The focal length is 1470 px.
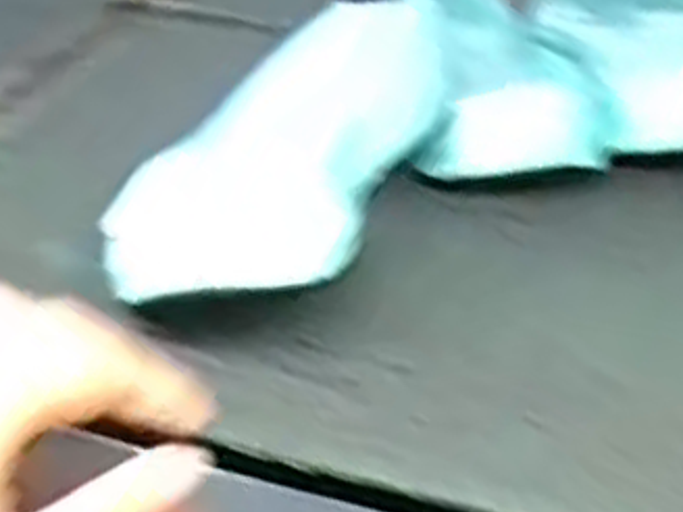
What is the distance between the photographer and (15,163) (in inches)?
22.26

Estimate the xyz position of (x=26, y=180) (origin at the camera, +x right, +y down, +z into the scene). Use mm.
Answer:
(-123, -30, 566)

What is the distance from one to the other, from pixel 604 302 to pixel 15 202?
0.23 metres

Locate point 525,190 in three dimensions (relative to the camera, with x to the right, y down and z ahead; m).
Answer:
(0.067, -0.024, 0.542)

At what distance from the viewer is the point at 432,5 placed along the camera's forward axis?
555 mm

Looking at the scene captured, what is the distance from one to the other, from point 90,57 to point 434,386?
27.1 centimetres

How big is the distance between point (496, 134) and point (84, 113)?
184 millimetres

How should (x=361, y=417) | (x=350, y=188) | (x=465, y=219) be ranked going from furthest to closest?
(x=465, y=219) → (x=350, y=188) → (x=361, y=417)

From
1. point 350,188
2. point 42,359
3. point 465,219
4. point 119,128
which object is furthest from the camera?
point 119,128

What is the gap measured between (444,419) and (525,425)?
0.02 meters

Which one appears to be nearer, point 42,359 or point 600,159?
point 42,359

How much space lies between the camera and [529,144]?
0.53m

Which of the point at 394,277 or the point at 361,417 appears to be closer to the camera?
the point at 361,417

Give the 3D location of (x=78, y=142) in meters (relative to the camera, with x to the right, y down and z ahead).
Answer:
(-0.108, -0.046, 0.595)

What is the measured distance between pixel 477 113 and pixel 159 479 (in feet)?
0.76

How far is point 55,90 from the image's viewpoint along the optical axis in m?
0.60

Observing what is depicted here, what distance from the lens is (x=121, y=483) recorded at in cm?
32.1

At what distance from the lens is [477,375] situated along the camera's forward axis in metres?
0.44

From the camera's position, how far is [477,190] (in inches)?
21.06

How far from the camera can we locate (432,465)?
39.2 centimetres

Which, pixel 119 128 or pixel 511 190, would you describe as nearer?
pixel 511 190

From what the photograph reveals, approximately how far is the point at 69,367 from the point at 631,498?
154mm

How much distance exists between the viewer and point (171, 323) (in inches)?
17.32
